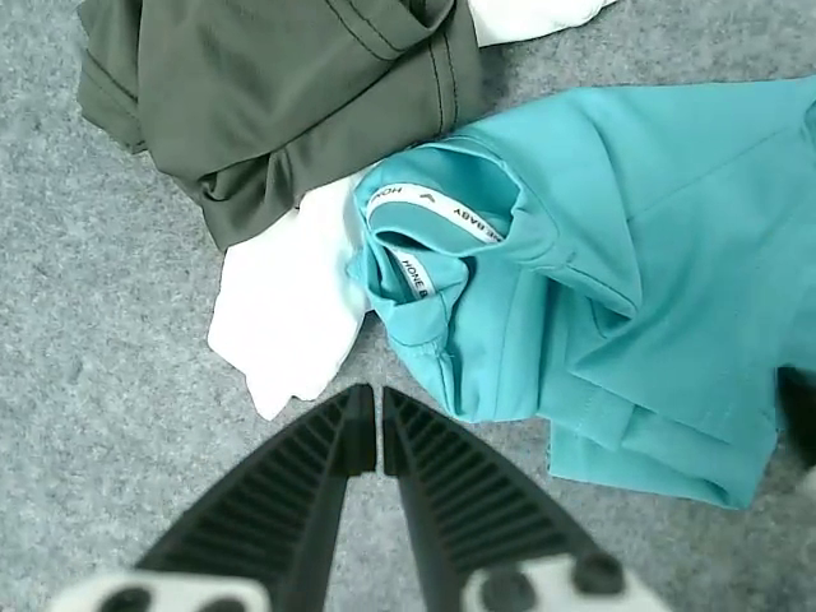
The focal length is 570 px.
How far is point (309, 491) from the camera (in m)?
0.097
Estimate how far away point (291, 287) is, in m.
0.238
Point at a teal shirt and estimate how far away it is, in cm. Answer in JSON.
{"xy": [590, 262], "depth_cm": 21.4}
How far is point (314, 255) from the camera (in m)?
0.238
